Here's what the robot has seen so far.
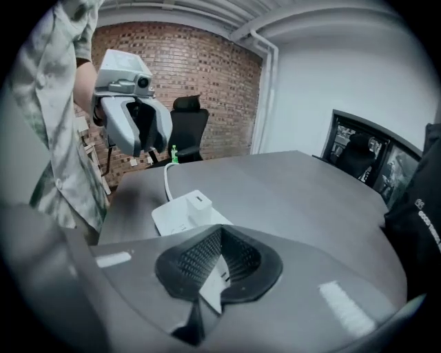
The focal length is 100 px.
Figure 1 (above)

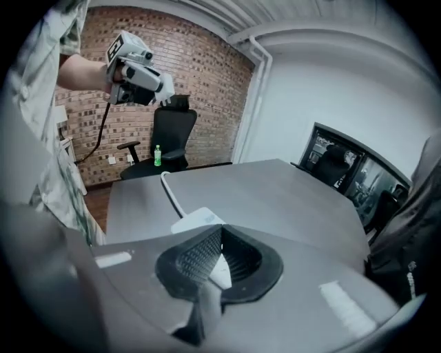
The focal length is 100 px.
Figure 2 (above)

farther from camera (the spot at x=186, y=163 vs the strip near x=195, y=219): the spot at x=186, y=163
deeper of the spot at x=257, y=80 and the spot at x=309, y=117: the spot at x=257, y=80
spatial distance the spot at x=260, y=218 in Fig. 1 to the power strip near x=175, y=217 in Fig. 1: 13.9 centimetres
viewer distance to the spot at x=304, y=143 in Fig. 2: 119.1 centimetres
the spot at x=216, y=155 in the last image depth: 195.1 centimetres
